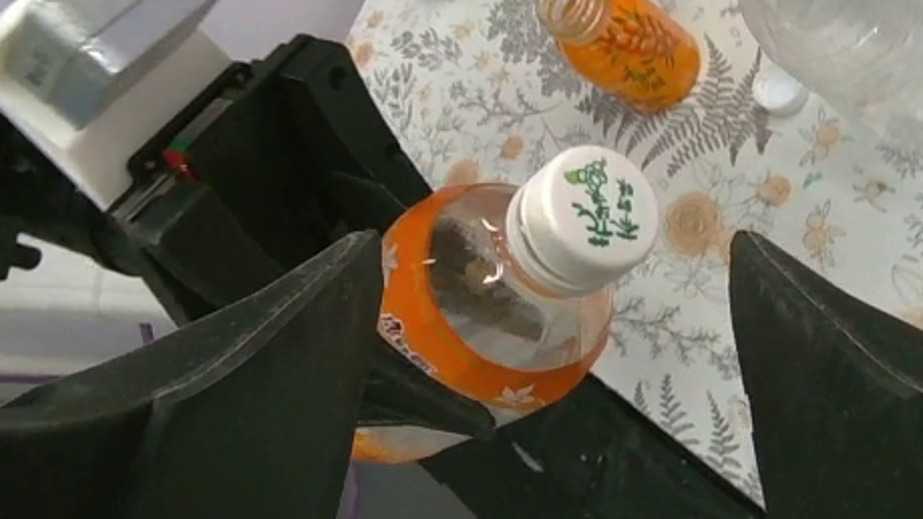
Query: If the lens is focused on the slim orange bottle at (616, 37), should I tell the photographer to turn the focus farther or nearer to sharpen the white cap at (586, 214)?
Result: Nearer
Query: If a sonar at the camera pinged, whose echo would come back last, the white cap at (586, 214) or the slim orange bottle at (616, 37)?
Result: The slim orange bottle
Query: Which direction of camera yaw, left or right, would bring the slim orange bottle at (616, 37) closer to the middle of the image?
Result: Right
